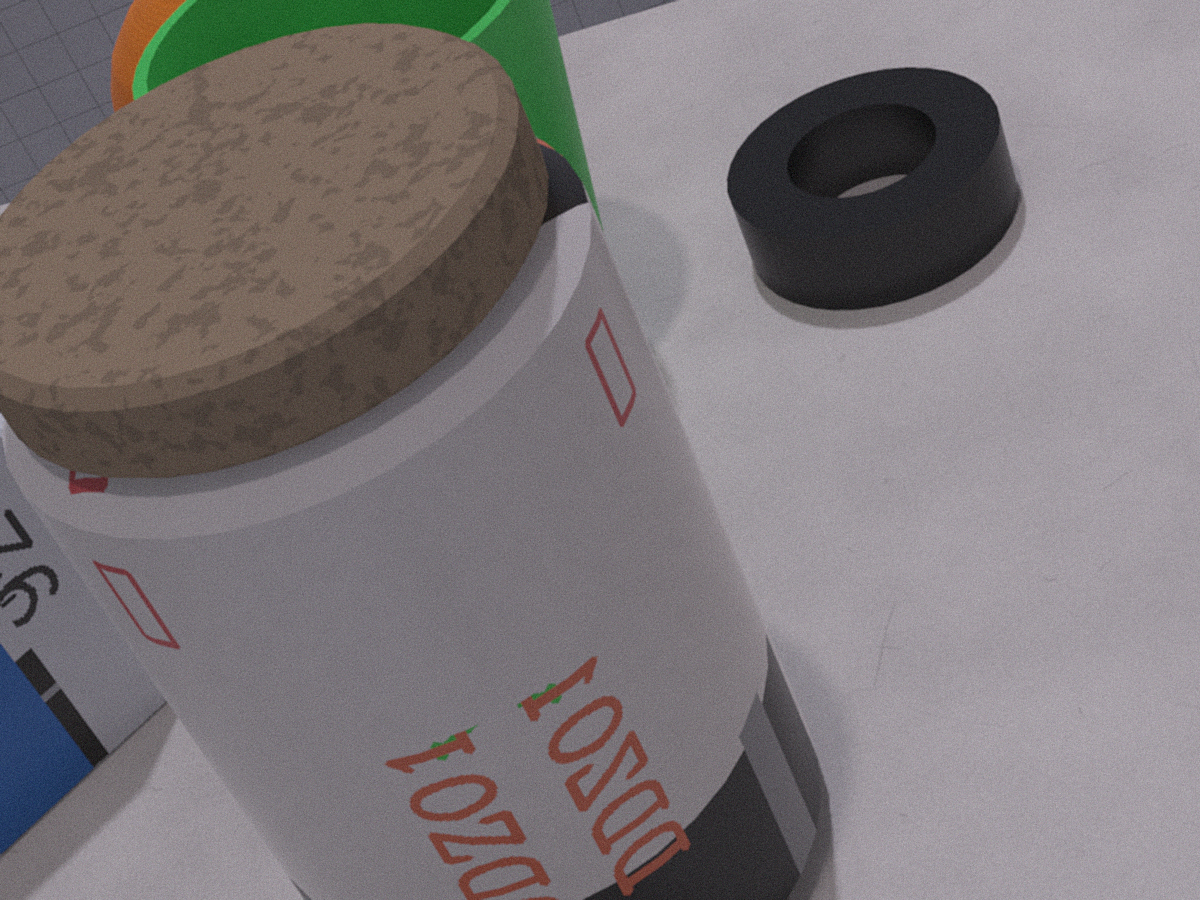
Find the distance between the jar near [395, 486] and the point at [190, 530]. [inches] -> About 1.0 inches apart.
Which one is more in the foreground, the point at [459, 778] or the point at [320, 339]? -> The point at [320, 339], by the look of it.
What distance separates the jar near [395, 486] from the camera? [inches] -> The depth is 10.2 inches.
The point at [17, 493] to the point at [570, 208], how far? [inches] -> Close to 6.0 inches.
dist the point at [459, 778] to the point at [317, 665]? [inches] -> It comes to 1.1 inches.
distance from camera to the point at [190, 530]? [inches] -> Looks like 10.2 inches.
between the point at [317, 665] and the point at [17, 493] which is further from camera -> The point at [17, 493] is more distant.
